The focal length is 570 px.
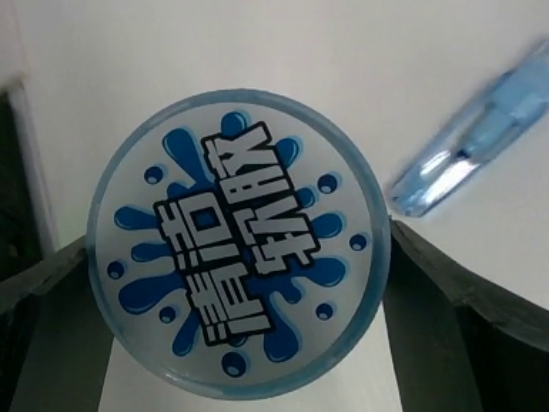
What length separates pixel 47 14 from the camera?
0.335 m

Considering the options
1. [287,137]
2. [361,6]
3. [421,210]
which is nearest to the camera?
[287,137]

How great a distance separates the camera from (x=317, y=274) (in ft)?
0.365

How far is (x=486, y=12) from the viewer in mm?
270

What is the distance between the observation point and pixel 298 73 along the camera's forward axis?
0.288 metres

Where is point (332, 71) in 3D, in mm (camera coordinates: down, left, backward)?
(-68, -30, -284)

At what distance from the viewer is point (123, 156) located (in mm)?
115

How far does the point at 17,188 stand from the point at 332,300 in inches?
9.97

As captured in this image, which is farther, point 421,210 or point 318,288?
point 421,210

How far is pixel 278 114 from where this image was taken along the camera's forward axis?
111 millimetres

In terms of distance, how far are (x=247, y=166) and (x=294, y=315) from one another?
3.1cm

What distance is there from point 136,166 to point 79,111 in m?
0.223

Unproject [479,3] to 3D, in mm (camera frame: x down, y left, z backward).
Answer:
(-100, -102, -271)

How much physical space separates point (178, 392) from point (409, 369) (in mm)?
184

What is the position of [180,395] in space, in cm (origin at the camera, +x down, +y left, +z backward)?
(8.9, 4.5, -27.3)

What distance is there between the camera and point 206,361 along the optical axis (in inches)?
4.44

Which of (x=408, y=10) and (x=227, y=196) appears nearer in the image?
(x=227, y=196)

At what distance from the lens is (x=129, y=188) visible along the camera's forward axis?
114mm

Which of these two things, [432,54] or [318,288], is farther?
[432,54]

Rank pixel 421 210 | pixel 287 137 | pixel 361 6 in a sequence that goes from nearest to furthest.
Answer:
pixel 287 137 → pixel 421 210 → pixel 361 6

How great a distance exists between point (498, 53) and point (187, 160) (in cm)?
20.7

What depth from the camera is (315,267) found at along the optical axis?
0.365 ft

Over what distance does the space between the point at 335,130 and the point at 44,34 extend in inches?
11.10
